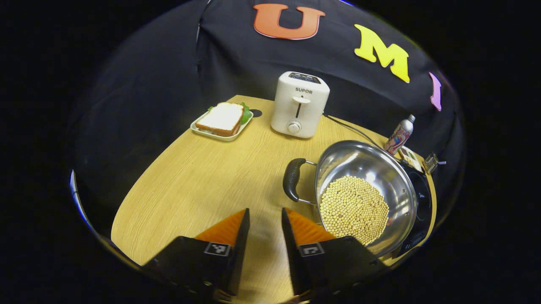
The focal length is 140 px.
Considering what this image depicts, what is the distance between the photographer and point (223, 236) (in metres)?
0.09

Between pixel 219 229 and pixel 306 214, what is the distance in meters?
0.15

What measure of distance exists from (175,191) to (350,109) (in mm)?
709

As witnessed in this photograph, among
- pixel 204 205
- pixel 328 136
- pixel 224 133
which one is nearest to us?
pixel 204 205

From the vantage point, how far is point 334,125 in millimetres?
422

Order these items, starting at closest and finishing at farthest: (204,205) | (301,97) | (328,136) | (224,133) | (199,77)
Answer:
1. (204,205)
2. (301,97)
3. (224,133)
4. (328,136)
5. (199,77)

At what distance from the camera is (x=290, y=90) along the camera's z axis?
24.5cm

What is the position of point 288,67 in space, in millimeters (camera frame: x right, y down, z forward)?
(76, -410, 451)

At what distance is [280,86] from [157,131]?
1.849 feet

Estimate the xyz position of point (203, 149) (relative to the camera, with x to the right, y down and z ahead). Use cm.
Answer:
(-14.5, -1.3, 27.0)

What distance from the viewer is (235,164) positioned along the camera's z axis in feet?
0.83

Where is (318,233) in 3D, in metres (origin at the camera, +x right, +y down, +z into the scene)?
(0.041, 0.074, 0.089)

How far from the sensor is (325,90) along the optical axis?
9.36 inches

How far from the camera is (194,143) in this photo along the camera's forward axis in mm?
278

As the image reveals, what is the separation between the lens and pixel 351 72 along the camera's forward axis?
1.300ft

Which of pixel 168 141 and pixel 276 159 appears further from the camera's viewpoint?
pixel 168 141

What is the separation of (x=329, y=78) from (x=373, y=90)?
0.759ft

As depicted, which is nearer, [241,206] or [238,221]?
[238,221]

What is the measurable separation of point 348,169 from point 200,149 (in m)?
0.32

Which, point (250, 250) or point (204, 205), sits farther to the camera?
point (204, 205)

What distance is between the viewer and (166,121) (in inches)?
18.30

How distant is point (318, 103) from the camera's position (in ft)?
0.83

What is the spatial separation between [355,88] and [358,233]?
60.9 cm
